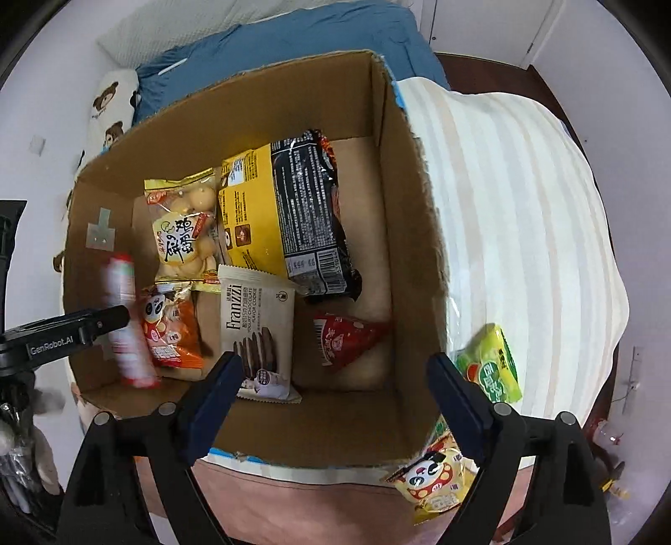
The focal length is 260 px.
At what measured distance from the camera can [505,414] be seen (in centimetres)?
6.3

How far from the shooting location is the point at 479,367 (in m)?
0.19

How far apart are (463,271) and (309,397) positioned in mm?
184

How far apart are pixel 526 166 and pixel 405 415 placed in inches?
11.02

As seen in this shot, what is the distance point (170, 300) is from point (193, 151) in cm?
15.4

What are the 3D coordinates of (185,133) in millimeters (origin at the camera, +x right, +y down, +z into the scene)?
(-139, -138, 174)

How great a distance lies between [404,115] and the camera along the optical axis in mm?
120

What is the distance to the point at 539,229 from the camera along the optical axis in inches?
8.01

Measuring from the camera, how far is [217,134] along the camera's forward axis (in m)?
0.19

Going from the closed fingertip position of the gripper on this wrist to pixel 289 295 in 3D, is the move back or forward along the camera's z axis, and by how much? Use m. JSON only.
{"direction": "forward", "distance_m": 0.071}

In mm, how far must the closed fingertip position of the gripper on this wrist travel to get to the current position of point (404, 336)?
78

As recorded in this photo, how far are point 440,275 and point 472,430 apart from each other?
0.07 m

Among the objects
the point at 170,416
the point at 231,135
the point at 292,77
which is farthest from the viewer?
the point at 231,135

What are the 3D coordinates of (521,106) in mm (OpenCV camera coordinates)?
(237, -231, 206)

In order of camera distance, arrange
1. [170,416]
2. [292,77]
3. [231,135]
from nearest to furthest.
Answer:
[170,416], [292,77], [231,135]

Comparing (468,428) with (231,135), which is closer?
(468,428)

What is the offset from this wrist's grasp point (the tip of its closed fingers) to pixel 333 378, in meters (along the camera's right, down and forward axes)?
(-0.005, 0.051, 0.102)

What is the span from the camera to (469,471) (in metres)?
0.19

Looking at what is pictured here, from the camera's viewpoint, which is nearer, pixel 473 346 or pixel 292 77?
pixel 292 77

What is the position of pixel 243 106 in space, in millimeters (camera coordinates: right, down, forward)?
(-76, -144, 161)

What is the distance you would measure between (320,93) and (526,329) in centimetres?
28.4

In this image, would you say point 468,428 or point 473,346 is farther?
point 473,346

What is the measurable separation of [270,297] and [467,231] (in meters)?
0.18

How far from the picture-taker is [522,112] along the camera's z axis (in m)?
0.20

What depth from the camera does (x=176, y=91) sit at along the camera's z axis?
582 millimetres

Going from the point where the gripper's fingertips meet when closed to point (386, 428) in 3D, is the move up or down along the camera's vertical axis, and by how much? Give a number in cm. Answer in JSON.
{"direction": "down", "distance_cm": 6.6}

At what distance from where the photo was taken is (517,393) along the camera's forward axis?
18.4 centimetres
